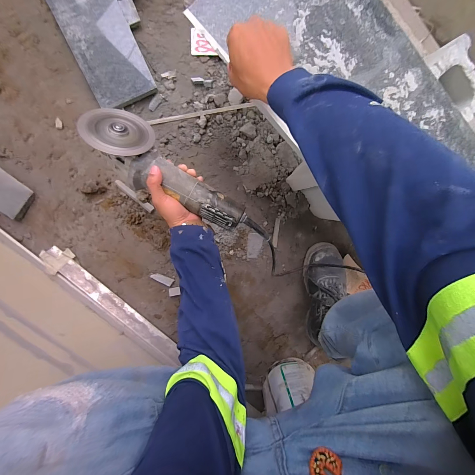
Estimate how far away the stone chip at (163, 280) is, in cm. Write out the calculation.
Edge pixels: (150, 274), (173, 284)
True size ≈ 6.3 cm
Size in the image = √((173 − 150)² + (284 − 274)²) = 25 px
Focal length ≈ 230 px
Distance from the camera = focal length × true size / size in the image = 230 × 6.3 / 25 = 58.0 cm
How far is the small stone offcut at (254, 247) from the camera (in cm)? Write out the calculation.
Edge pixels: (255, 232), (253, 258)
True size ≈ 7.0 cm
Size in the image = √((255 − 253)² + (258 − 232)²) = 26 px
Distance from the camera = focal length × true size / size in the image = 230 × 7.0 / 26 = 61.9 cm
